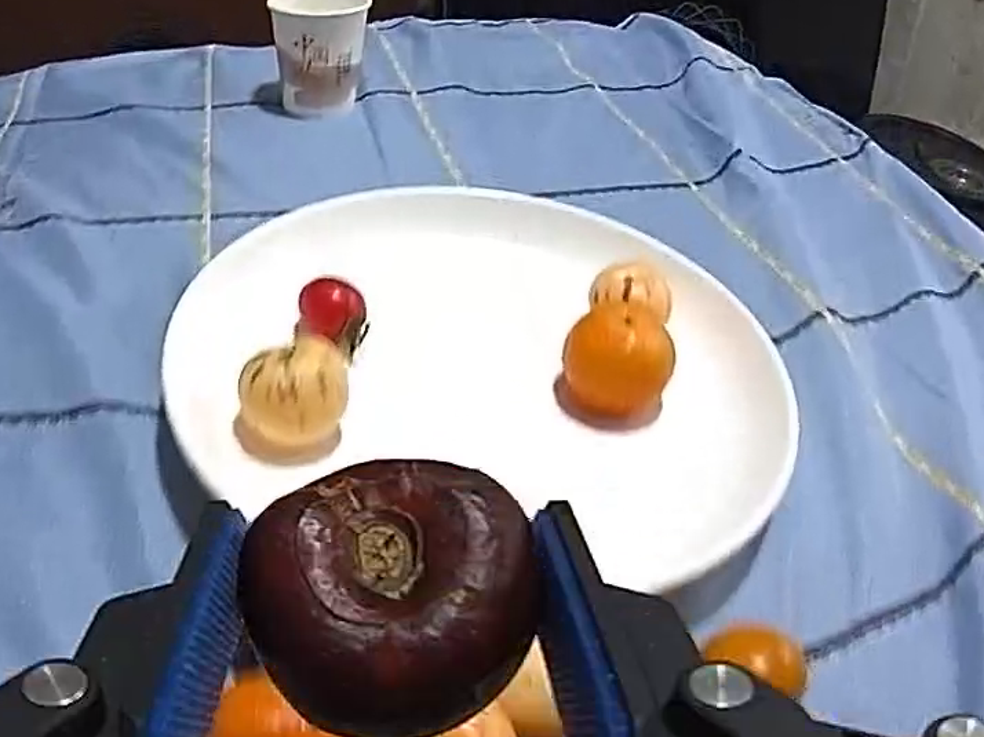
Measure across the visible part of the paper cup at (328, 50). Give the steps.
True size: about 5.8 cm
Edge pixels: (277, 50), (361, 50)
Apparent size = 361 - 277 = 84 px
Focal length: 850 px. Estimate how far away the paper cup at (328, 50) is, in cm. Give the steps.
Depth = focal length * true size / apparent size = 850 * 5.8 / 84 = 58.7 cm
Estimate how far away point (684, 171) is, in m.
0.551
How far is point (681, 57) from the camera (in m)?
0.704
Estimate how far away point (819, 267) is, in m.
0.449
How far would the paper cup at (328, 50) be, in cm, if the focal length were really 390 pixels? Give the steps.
Depth = focal length * true size / apparent size = 390 * 5.8 / 84 = 26.9 cm
